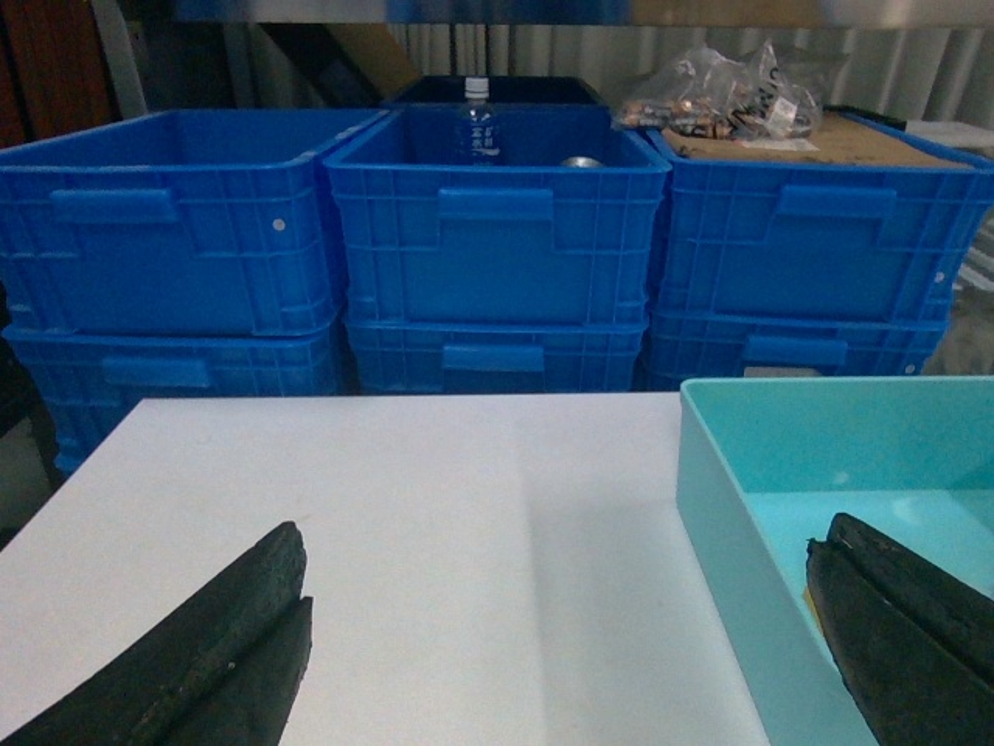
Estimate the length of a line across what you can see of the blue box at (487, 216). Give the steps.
Physical span ~ 28.6 cm
Endpoints: (342, 216), (654, 216)
Apparent span = 654 - 342 = 312 px
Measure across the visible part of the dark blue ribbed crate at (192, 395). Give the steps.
Physical span ~ 30.1 cm
Endpoints: (44, 399), (347, 392)
Apparent span = sqrt((347 - 44)**2 + (399 - 392)**2) = 303 px
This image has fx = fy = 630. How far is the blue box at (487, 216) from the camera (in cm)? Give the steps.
Distance from the camera = focal length * physical span / apparent span = 630 * 28.6 / 312 = 57.8 cm
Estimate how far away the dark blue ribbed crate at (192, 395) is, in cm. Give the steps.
Distance from the camera = focal length * physical span / apparent span = 630 * 30.1 / 303 = 62.6 cm
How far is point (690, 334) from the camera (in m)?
0.670
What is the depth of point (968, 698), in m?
0.072
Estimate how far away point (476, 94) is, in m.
0.816
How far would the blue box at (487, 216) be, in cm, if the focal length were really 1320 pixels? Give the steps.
Distance from the camera = focal length * physical span / apparent span = 1320 * 28.6 / 312 = 121.0 cm
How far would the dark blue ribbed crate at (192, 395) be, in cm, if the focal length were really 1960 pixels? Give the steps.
Distance from the camera = focal length * physical span / apparent span = 1960 * 30.1 / 303 = 194.7 cm
